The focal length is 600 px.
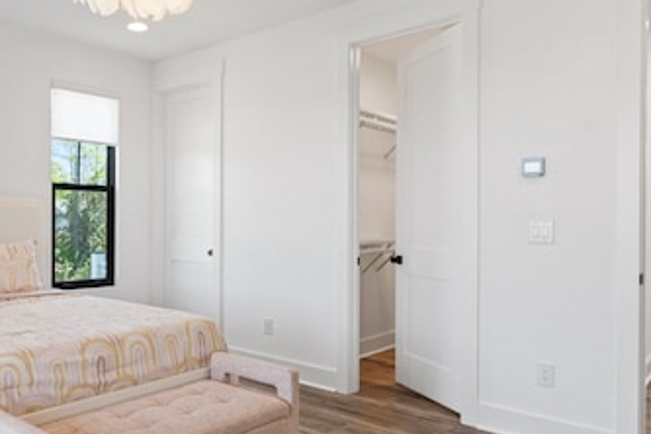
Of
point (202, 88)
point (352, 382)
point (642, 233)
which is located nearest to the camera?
point (642, 233)

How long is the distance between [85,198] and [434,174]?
2.83 meters

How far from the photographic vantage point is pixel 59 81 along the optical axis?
14.9 ft

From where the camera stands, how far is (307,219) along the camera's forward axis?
4.38 metres

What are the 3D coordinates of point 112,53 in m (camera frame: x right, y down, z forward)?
(-1.84, -1.40, 5.00)

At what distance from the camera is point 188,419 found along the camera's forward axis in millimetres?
2223

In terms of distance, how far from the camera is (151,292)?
5.30 m

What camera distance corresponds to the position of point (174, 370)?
2.73 m

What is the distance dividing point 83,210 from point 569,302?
3650 mm

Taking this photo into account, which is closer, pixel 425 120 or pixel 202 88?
pixel 425 120

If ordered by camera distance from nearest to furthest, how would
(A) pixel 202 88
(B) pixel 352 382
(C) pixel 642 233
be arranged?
1. (C) pixel 642 233
2. (B) pixel 352 382
3. (A) pixel 202 88

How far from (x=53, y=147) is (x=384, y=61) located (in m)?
3.06

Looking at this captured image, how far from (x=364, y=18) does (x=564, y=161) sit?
1.58m

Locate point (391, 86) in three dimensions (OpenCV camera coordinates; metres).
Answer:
(0.58, -1.22, 6.03)

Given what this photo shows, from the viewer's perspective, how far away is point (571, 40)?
3424 mm

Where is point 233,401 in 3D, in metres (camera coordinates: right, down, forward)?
(-0.40, 0.80, 2.48)

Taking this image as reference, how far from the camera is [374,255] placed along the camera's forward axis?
5.70m

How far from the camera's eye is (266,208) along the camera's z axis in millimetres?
4605

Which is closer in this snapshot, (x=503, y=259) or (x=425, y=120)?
(x=503, y=259)

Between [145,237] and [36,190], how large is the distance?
1.16 metres

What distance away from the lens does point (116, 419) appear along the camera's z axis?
7.11 feet

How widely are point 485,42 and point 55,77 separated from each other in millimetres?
3112

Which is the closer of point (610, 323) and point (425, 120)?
point (610, 323)
